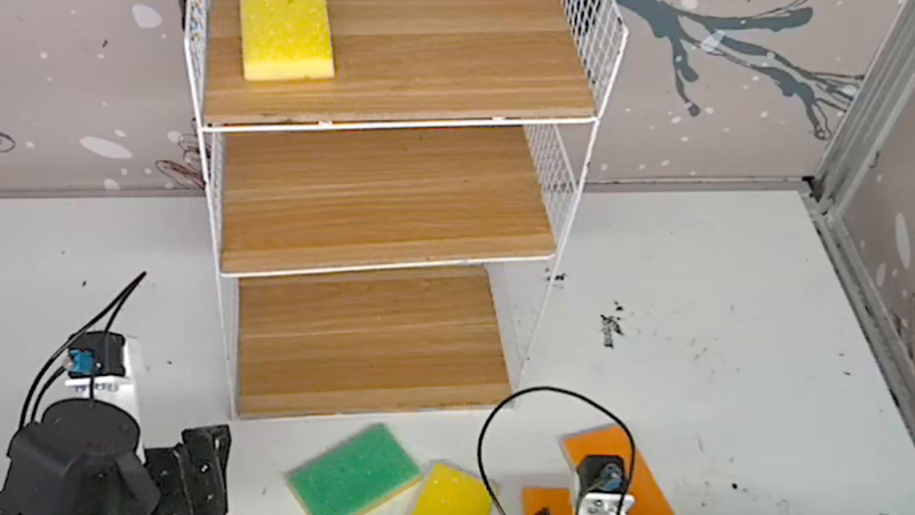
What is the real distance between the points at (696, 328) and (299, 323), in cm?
44.8
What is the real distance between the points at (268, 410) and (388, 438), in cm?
13.0
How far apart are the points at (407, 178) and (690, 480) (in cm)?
42.3
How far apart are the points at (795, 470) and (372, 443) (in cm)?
42.8
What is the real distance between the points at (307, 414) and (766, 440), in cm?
47.6
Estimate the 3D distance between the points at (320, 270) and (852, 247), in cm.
78.3
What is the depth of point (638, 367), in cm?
106.8
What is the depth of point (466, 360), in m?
1.06
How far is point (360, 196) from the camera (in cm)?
89.4
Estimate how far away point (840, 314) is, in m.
1.12
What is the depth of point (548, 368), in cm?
105.0
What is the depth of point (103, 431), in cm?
55.7
